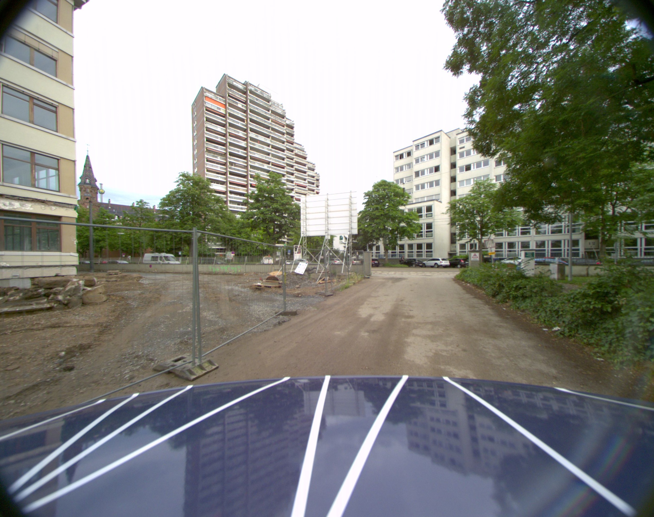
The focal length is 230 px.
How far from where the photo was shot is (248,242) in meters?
47.6

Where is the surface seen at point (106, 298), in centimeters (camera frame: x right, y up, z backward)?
(-833, -140, -861)

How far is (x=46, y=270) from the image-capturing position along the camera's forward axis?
51.6ft

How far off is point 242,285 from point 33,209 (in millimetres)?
15059

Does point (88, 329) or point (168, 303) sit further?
point (168, 303)

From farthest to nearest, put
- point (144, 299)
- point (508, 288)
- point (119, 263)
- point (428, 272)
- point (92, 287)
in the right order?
point (119, 263)
point (428, 272)
point (144, 299)
point (92, 287)
point (508, 288)

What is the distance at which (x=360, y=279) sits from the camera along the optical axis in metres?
15.9

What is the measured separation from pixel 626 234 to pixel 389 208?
35.0 metres

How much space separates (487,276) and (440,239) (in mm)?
38287

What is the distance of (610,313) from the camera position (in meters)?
3.47

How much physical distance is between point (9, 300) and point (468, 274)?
737 inches

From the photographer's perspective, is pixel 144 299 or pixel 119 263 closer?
pixel 144 299

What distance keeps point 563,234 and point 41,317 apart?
177ft

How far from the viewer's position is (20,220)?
16.2 metres

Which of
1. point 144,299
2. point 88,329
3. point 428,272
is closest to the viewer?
point 88,329

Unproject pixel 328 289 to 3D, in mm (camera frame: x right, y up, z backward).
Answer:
(11, -1489, -11998)

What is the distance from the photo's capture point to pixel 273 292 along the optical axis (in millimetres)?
10644

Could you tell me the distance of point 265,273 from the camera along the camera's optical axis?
21.8 metres

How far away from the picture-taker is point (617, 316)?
3.31 meters

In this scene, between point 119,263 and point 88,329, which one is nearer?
point 88,329

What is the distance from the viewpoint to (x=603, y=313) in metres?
3.55

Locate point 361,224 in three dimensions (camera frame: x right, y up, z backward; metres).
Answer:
(5.14, 5.76, -35.93)

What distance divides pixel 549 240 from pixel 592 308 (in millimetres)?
45902
